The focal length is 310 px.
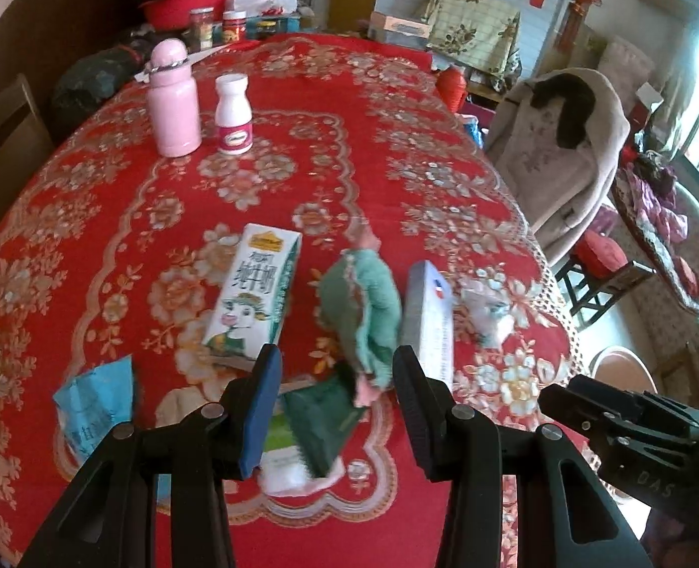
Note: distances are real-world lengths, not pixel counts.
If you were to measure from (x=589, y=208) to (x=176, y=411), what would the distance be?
910mm

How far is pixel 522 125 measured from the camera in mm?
837

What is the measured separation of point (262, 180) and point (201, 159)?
10.3cm

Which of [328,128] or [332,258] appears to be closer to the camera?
[332,258]

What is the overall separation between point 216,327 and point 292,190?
0.206 metres

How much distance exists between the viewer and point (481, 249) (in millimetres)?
342

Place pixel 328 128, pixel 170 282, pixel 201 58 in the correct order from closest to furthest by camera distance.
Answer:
pixel 170 282 → pixel 328 128 → pixel 201 58

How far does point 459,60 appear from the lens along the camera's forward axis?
210.9cm

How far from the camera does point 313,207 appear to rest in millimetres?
331

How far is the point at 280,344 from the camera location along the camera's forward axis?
9.25 inches

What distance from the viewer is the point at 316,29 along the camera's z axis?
29.92 inches

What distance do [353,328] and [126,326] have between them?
19.4 centimetres

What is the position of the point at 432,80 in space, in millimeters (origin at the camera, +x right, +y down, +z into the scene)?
(232, -550, 689)

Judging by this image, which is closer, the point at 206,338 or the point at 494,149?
the point at 206,338

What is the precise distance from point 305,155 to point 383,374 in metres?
0.312

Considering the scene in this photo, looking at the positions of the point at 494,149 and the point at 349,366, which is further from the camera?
the point at 494,149

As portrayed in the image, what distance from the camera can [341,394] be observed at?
184 millimetres

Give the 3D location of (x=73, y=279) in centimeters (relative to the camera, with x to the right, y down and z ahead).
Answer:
(-28.2, -0.3, 22.3)

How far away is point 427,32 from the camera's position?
641mm

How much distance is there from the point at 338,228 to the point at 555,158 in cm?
77.1

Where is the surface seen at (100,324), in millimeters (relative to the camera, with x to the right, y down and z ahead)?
(-220, 37, 208)

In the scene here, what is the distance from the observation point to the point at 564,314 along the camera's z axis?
1.011 feet

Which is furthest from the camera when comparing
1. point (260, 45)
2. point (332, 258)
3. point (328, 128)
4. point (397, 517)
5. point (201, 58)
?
point (260, 45)
